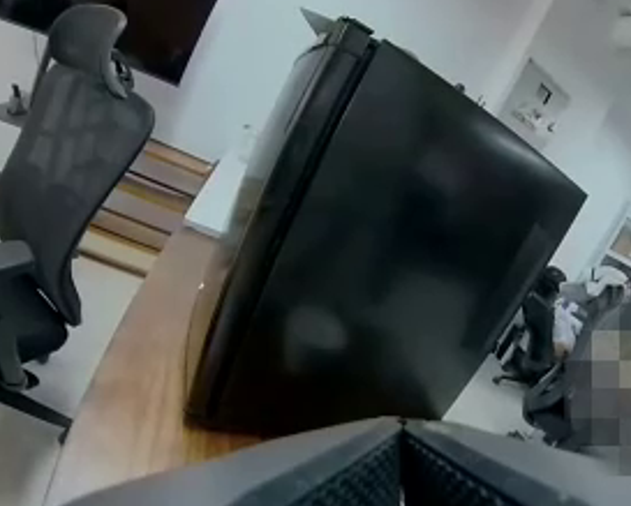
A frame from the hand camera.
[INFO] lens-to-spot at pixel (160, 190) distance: 73.2 in
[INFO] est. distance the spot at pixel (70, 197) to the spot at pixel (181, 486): 35.4 in
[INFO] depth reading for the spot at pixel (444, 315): 16.1 in
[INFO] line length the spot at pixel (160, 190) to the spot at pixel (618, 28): 128.1 in
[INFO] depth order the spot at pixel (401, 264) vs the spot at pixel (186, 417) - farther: The spot at pixel (186, 417)
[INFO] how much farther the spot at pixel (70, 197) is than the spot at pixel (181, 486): 27.3 in
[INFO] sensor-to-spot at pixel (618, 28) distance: 66.1 in
